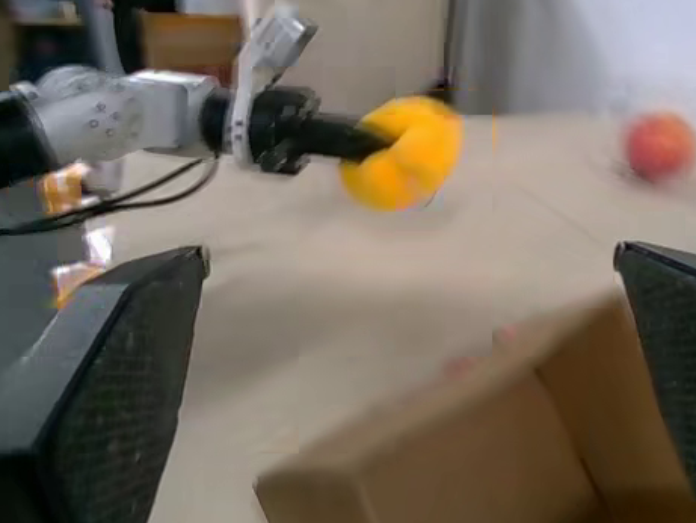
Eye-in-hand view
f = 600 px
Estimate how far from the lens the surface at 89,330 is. The depth is 70 millimetres.
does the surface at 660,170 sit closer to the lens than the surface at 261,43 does No
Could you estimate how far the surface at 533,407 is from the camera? Roughly 247 millimetres from the viewpoint.
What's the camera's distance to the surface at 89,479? I'd say 65 millimetres.
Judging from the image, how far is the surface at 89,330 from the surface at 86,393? ~9 millimetres
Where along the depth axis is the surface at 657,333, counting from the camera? Roughly 87 millimetres.
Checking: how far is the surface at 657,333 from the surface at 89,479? Somewhere around 77 millimetres.
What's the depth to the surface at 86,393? Its depth is about 64 millimetres.
